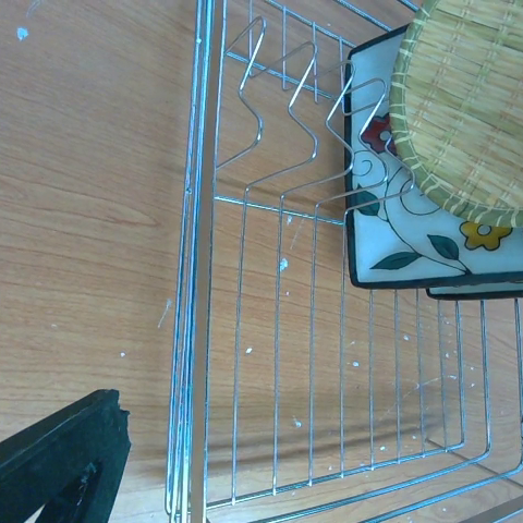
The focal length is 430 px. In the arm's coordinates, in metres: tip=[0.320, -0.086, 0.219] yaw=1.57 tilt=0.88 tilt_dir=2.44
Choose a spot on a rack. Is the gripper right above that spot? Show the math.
Rack: at (335, 400)
Where the gripper would land: (116, 375)
Error right in the image ≈ 0.170 m
Error up in the image ≈ -0.025 m
Image right, in the arm's axes = (cos(yaw), sin(yaw)) = (cos(1.57), sin(1.57)) = (0.001, 1.000)
Image up, in the arm's axes = (-sin(yaw), cos(yaw)) = (-1.000, 0.001)
Move = error right × image right + error up × image up = 0.170 × (0.001, 1.000) + (-0.025) × (-1.000, 0.001) = (0.025, 0.170) m
Goal = tip + move = (0.320, -0.086) + (0.025, 0.170) = (0.345, 0.084) m
Length of the move = √(0.025² + 0.170²) = 0.172 m
Lined up (within 0.02 m)? 0.172 ≥ 0.02, so no
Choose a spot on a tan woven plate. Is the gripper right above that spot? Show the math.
Tan woven plate: at (513, 93)
Where the gripper would land: (116, 375)
Error right in the image ≈ 0.198 m
Error up in the image ≈ 0.184 m
Image right, in the arm's axes = (cos(yaw), sin(yaw)) = (cos(1.57), sin(1.57)) = (0.001, 1.000)
Image up, in the arm's axes = (-sin(yaw), cos(yaw)) = (-1.000, 0.001)
Move = error right × image right + error up × image up = 0.198 × (0.001, 1.000) + 0.184 × (-1.000, 0.001) = (-0.184, 0.198) m
Goal = tip + move = (0.320, -0.086) + (-0.184, 0.198) = (0.136, 0.112) m
Length of the move = √((-0.184)² + 0.198²) = 0.270 m
Lined up (within 0.02 m)? 0.270 ≥ 0.02, so no
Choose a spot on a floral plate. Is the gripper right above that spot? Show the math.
Floral plate: at (406, 244)
Where the gripper would land: (116, 375)
Error right in the image ≈ 0.180 m
Error up in the image ≈ 0.093 m
Image right, in the arm's axes = (cos(yaw), sin(yaw)) = (cos(1.57), sin(1.57)) = (0.001, 1.000)
Image up, in the arm's axes = (-sin(yaw), cos(yaw)) = (-1.000, 0.001)
Move = error right × image right + error up × image up = 0.180 × (0.001, 1.000) + 0.093 × (-1.000, 0.001) = (-0.093, 0.180) m
Goal = tip + move = (0.320, -0.086) + (-0.093, 0.180) = (0.227, 0.094) m
Length of the move = √((-0.093)² + 0.180²) = 0.203 m
Lined up (within 0.02 m)? 0.203 ≥ 0.02, so no
